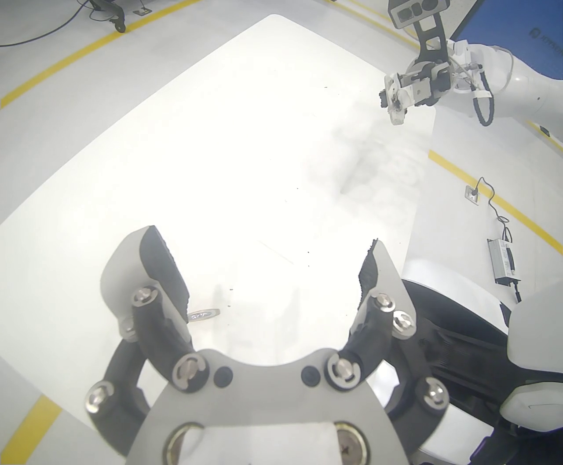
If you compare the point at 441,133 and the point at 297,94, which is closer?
the point at 297,94

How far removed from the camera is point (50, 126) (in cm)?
107.1

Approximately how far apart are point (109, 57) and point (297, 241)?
77.41 inches

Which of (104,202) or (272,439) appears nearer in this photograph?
(272,439)

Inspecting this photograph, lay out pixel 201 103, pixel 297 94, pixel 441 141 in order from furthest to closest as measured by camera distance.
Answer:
pixel 441 141
pixel 297 94
pixel 201 103

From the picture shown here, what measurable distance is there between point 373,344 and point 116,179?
41.0 centimetres

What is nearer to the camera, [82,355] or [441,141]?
[82,355]

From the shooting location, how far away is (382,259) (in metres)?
0.105

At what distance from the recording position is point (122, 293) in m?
0.074

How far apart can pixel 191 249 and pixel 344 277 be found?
251mm

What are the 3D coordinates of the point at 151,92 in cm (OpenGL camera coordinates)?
(-76.9, 88.1, -127.1)

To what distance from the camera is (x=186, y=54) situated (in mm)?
1462

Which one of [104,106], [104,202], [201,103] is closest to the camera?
[104,202]

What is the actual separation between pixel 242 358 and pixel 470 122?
2.636 metres

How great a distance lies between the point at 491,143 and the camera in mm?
1705

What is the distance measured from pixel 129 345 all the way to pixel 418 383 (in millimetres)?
99

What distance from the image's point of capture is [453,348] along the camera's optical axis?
663 millimetres

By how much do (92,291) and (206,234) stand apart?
16.8 centimetres

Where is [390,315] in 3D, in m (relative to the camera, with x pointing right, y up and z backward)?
(0.045, -0.032, -0.079)

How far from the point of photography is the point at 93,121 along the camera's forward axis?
112.5 cm

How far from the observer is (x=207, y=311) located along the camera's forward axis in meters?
0.291

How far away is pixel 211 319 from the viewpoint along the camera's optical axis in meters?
0.290

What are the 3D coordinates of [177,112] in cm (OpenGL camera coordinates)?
(-19.1, 23.7, -40.6)
